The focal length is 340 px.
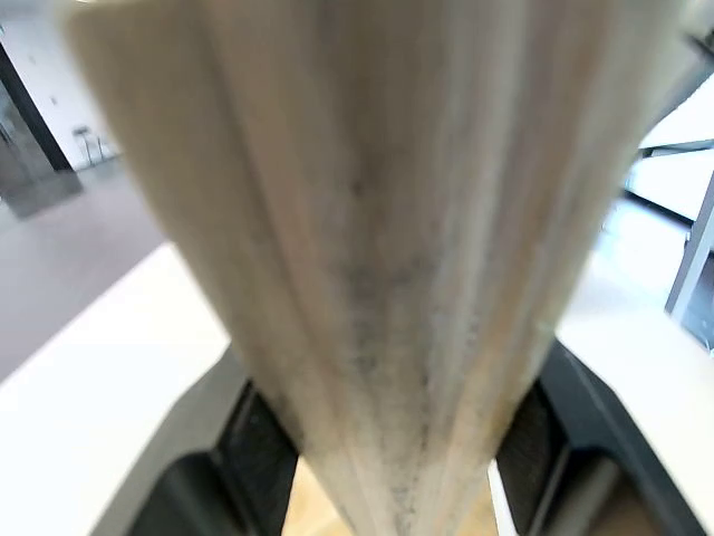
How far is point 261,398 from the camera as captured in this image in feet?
0.20

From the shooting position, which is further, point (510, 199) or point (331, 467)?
point (331, 467)

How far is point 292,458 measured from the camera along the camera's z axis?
0.07 meters

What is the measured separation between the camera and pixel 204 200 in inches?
1.70

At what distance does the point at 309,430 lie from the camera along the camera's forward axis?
6.5 cm

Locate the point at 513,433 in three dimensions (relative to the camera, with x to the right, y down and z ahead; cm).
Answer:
(2.6, 2.9, 6.5)

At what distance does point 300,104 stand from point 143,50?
0.65 inches

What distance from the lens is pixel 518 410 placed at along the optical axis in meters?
0.06

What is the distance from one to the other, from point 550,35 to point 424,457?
0.07 m

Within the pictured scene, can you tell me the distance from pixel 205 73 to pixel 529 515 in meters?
0.09

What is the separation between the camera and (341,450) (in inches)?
2.59

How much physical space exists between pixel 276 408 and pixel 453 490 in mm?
42

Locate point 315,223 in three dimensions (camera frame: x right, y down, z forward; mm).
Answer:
(-8, -8, 42)

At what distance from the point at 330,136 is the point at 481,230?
0.071 ft

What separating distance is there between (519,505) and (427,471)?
0.02m

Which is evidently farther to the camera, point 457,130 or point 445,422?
point 445,422

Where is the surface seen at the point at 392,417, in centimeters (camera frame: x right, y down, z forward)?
(0.3, 2.3, 5.9)

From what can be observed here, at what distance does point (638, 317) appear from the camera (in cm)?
34.6

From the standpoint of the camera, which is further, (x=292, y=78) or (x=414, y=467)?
(x=414, y=467)

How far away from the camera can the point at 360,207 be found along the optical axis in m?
0.04

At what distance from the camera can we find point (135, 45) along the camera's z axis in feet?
0.11
